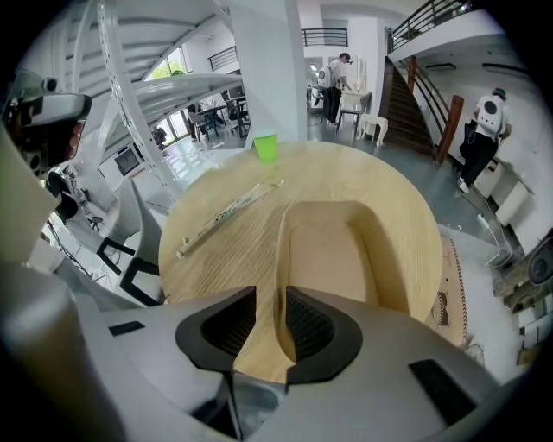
> depth check: the shallow wooden container at (333, 251) vs the small green cup at (266, 146), which is farther
the small green cup
> depth check: the long wrapped stick at (225, 213) vs the spot at (162, 176), which is farther
the spot at (162, 176)
> depth check: the spot at (267, 146) vs the spot at (184, 251), which is farther
the spot at (267, 146)
> depth check: the spot at (338, 175) vs the spot at (352, 295), which is farther
the spot at (338, 175)
> depth check: the spot at (325, 226) vs the spot at (202, 228), which is farther
the spot at (202, 228)
